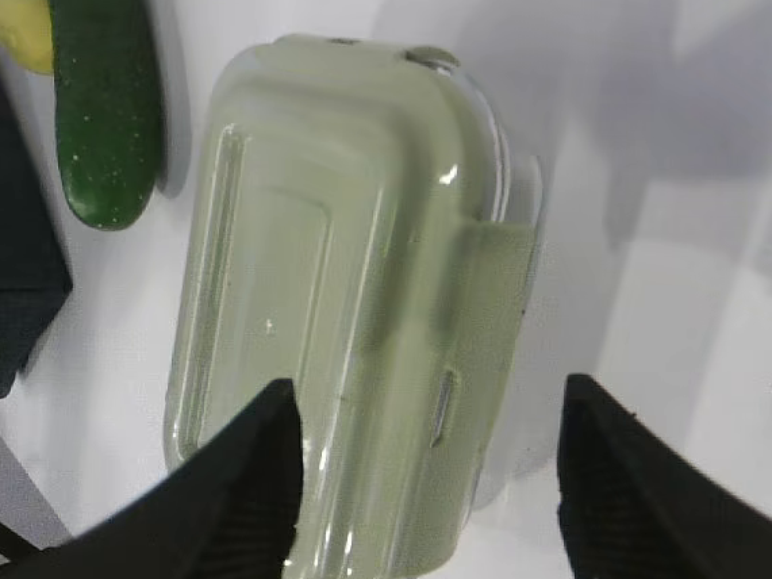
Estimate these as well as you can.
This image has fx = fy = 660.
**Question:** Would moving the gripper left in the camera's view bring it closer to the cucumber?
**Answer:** Yes

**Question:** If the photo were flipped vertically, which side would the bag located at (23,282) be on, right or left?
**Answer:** Left

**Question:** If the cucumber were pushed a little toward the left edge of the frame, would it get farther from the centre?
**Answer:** Yes

